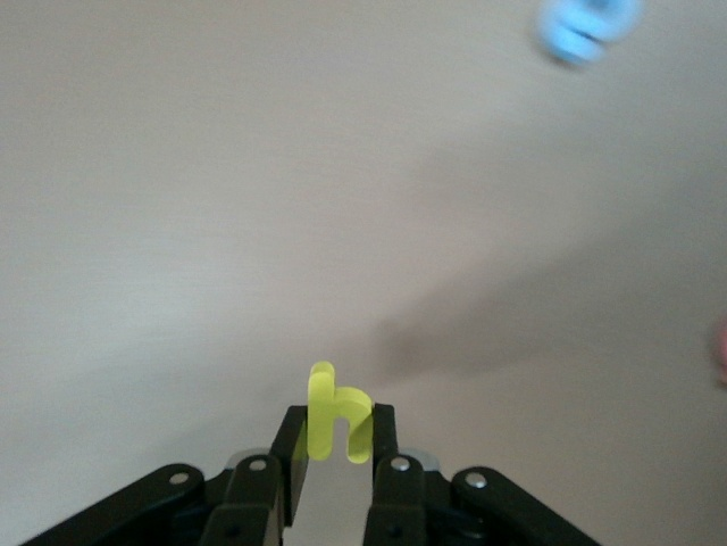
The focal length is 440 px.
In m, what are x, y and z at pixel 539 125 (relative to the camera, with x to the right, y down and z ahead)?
(0.073, -0.065, 0.187)

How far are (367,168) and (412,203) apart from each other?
0.025 m

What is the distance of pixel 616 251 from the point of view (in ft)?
0.631

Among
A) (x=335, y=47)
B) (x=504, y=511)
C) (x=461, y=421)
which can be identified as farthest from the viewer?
(x=461, y=421)

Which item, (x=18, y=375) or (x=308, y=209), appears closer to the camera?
(x=308, y=209)

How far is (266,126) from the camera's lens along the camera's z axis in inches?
7.65

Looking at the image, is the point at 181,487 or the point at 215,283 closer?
the point at 181,487

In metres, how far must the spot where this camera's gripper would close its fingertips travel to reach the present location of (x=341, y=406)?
0.028

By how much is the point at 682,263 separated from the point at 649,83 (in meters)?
0.078

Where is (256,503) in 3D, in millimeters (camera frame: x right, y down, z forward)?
(-26, 52, 102)

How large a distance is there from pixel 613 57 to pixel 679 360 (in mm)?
135

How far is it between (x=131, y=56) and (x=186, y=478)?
7.08 inches

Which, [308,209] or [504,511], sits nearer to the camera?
[504,511]

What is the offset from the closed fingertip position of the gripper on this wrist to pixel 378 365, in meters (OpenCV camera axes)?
(0.016, -0.021, 0.042)

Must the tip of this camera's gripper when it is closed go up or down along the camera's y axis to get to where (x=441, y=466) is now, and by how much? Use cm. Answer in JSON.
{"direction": "down", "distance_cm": 2.9}

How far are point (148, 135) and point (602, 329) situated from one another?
0.733 feet

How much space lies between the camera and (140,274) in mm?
208

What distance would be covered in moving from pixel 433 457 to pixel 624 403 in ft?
0.301

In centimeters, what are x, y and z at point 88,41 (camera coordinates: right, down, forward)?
(-12.4, -10.5, 19.4)

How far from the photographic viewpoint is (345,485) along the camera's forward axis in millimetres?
217

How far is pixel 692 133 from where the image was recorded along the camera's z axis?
183 mm

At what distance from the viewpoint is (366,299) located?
0.665ft

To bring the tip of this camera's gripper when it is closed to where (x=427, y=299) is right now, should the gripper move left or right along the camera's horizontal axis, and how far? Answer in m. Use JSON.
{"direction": "right", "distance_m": 0.038}

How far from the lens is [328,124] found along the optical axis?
192mm

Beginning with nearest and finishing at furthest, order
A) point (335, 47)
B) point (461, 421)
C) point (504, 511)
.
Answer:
point (504, 511)
point (335, 47)
point (461, 421)

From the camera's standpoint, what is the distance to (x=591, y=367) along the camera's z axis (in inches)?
7.88

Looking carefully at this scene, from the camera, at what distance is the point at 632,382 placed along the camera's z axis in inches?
7.87
